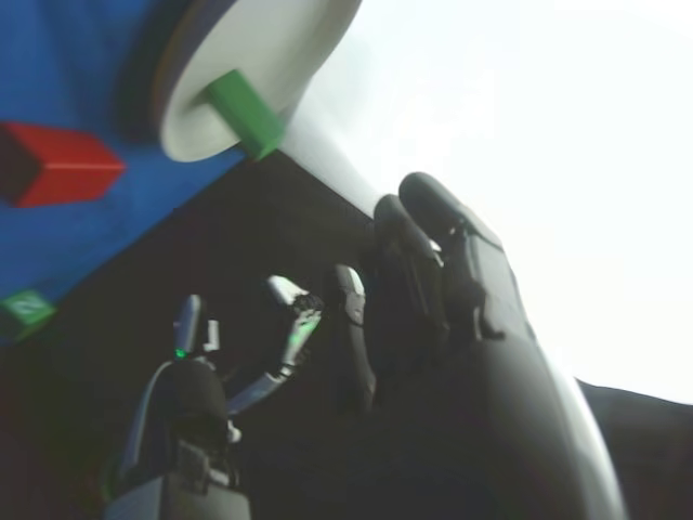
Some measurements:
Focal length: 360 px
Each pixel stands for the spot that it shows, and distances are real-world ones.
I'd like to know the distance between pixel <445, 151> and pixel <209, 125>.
33cm.

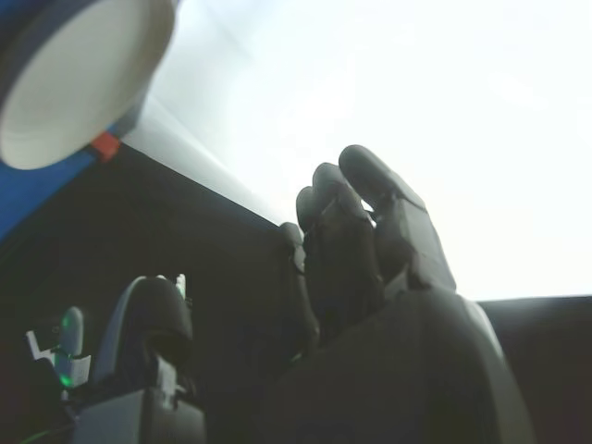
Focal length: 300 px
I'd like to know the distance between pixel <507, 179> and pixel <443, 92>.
22cm.

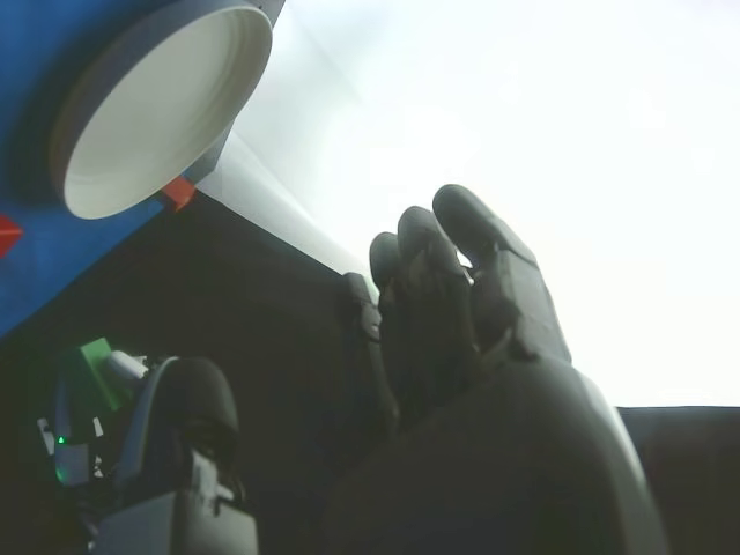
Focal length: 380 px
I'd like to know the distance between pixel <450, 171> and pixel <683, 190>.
29cm.

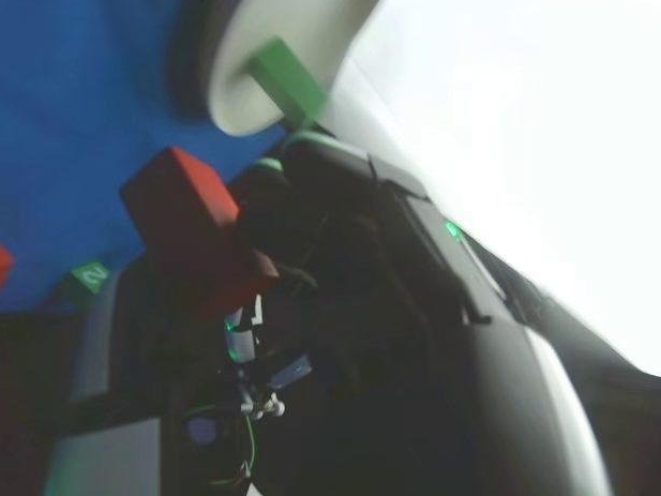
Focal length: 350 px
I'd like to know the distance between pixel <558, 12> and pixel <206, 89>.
37cm.

